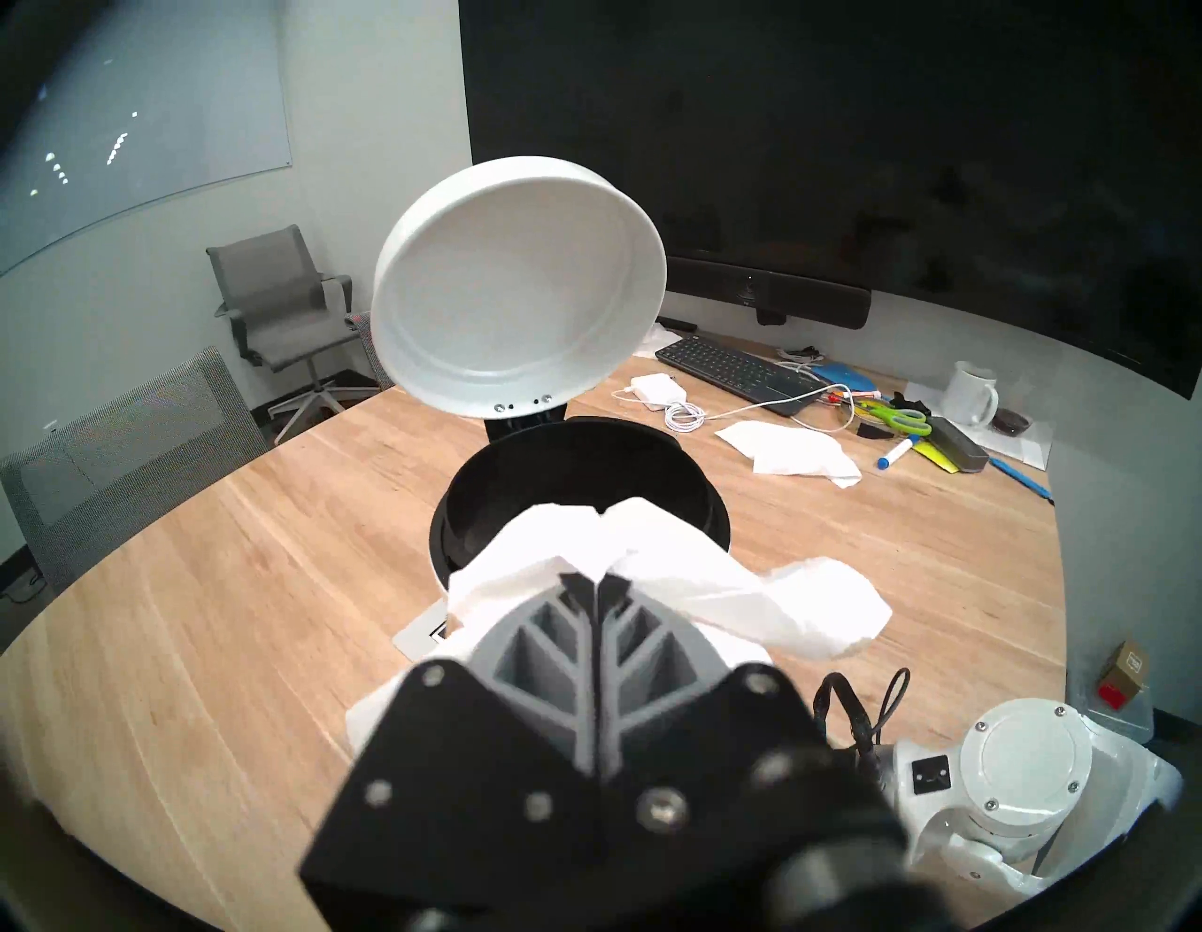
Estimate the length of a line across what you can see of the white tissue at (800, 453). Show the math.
True size ≈ 19.5 cm
Opposite edges: (724, 440), (854, 463)
Size in pixels = √((854 - 724)² + (463 - 440)²) = 132 px
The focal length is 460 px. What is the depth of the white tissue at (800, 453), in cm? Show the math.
Depth = focal length · true size / size in pixels = 460 · 19.5 / 132 = 68.0 cm
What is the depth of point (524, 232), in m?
0.24
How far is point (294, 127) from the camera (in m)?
1.73
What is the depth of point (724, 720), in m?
0.07
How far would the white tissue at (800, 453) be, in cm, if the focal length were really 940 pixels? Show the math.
Depth = focal length · true size / size in pixels = 940 · 19.5 / 132 = 138.9 cm
